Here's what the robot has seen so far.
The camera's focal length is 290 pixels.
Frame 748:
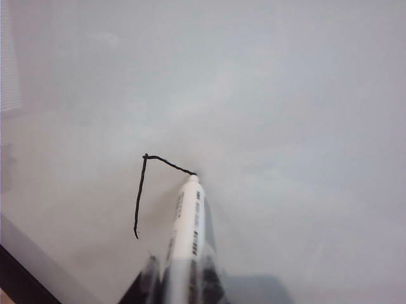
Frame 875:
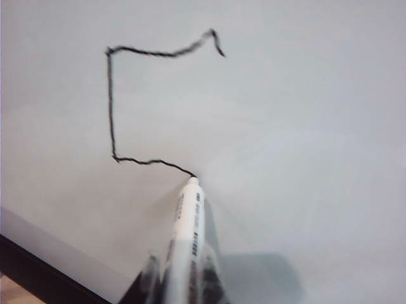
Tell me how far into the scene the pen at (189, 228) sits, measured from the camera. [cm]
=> Around 12.0 centimeters.
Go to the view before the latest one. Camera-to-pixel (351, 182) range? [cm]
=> Around 13.4 centimeters.
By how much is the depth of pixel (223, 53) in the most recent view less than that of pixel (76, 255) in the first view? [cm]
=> 17.0 centimeters.
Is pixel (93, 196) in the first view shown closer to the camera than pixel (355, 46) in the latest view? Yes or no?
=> No.
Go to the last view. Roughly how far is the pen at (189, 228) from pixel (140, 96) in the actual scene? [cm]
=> Around 9.4 centimeters.
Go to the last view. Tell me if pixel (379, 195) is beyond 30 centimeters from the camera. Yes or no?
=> No.
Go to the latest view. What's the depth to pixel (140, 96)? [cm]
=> Around 17.8 centimeters.
